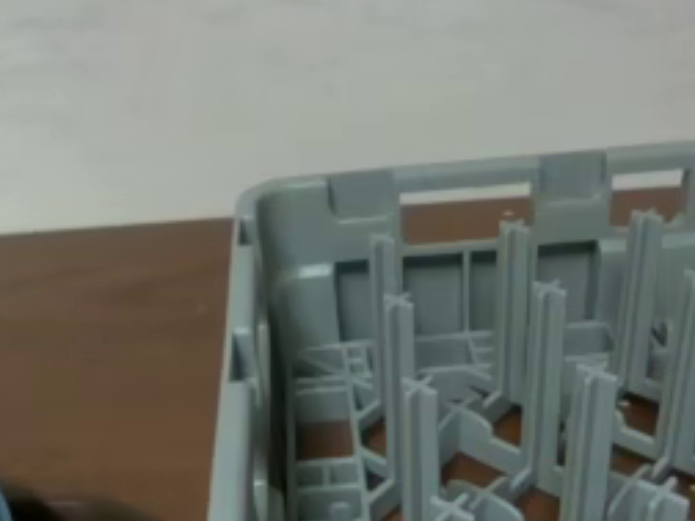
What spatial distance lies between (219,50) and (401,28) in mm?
114

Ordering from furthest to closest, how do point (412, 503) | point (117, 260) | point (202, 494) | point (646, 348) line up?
point (117, 260), point (646, 348), point (202, 494), point (412, 503)

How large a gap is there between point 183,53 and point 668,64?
11.96 inches

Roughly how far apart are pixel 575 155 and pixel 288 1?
232 mm

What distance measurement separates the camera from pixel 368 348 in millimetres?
426

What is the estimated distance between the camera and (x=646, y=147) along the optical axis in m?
0.403

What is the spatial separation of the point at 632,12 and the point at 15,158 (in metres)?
0.404

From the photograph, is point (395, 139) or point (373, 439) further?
point (395, 139)

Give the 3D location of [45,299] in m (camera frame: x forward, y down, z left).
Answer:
(0.527, 0.023, 0.182)

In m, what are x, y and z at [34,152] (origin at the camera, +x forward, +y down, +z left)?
(0.590, -0.071, 0.209)

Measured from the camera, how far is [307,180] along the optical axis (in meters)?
0.400

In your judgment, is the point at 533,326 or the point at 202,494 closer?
the point at 533,326

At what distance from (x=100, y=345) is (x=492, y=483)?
23.5 centimetres

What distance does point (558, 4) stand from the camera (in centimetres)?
56.6

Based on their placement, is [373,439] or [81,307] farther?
[81,307]

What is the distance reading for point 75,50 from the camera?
22.23 inches

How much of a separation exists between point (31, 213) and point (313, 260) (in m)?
0.280

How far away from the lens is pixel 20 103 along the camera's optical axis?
577mm

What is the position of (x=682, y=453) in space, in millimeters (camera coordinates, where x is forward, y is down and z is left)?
(353, 76, -131)

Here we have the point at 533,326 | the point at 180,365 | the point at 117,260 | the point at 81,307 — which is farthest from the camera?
the point at 117,260

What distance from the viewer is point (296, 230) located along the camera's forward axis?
0.404 meters

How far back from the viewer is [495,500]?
0.328 m

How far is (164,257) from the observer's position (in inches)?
22.38
